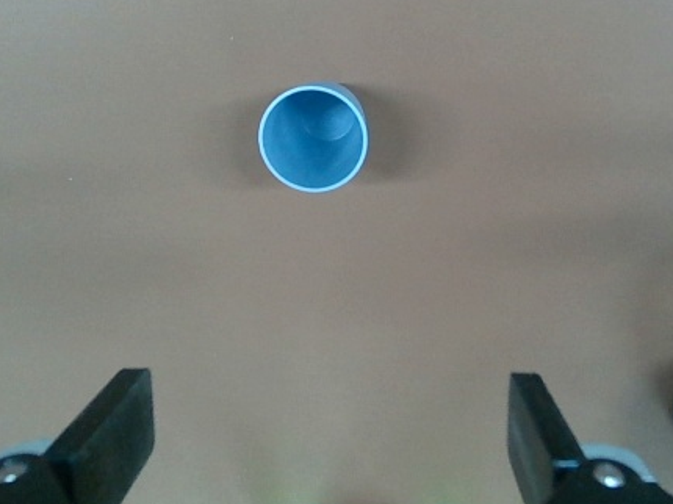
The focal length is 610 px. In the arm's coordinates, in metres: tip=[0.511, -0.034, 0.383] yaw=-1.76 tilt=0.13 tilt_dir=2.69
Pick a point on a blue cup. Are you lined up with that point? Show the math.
Blue cup: pixel (312, 132)
Where the gripper would land: (374, 130)
Offset right in the image ≈ -0.055 m
Offset up in the image ≈ 0.000 m
Image right, in the arm's axes = (cos(yaw), sin(yaw)) = (cos(-1.76), sin(-1.76)) = (-0.188, -0.982)
Image up, in the arm's axes = (-sin(yaw), cos(yaw)) = (0.982, -0.188)
Move = offset right × image right + offset up × image up = -0.055 × (-0.188, -0.982) + 0.000 × (0.982, -0.188) = (0.010, 0.054) m
Target = tip + move = (0.511, -0.034) + (0.010, 0.054) = (0.521, 0.020) m
Distance to move = √(0.010² + 0.054²) = 0.055 m
Lined up (within 0.02 m)? 0.055 ≥ 0.02, so no
